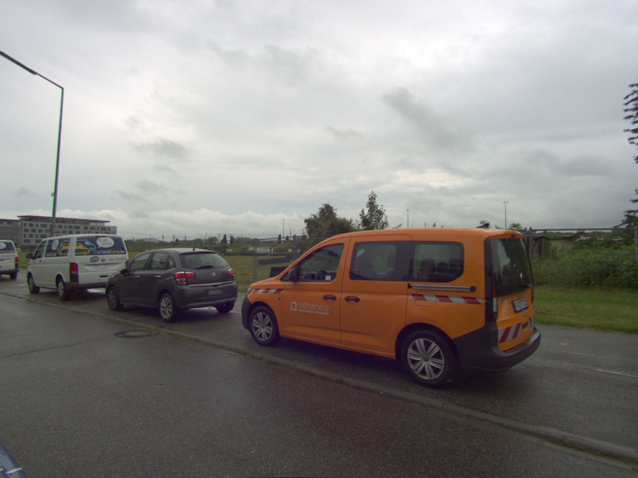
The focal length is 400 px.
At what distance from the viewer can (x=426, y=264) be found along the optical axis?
15.1 feet

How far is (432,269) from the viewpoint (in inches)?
178

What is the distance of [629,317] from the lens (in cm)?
818

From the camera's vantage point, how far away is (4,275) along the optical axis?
741 inches

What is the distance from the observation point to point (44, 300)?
1204 centimetres

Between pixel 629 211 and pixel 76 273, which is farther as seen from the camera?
pixel 629 211

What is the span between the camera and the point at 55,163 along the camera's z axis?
648 inches

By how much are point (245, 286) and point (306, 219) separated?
177 ft

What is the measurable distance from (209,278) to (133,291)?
205 cm

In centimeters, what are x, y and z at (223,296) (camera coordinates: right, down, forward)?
(-207, 121, 857)

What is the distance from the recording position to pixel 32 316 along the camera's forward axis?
8.91 meters

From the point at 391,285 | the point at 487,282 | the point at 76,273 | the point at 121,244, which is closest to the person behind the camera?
the point at 487,282

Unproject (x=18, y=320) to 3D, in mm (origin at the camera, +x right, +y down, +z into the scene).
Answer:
(-6539, 1731, 8321)

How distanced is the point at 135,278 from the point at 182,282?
166 centimetres

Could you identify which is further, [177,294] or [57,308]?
[57,308]

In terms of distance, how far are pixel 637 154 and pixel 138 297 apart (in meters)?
25.6

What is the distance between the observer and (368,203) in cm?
2464

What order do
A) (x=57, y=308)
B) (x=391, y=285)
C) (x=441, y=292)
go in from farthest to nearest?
1. (x=57, y=308)
2. (x=391, y=285)
3. (x=441, y=292)

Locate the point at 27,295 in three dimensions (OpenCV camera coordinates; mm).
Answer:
(-10331, 1946, 13579)

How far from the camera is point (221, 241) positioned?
18864 mm

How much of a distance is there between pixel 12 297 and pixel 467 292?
15.1 m

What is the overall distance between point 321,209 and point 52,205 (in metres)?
45.9

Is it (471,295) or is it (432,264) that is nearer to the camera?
(471,295)
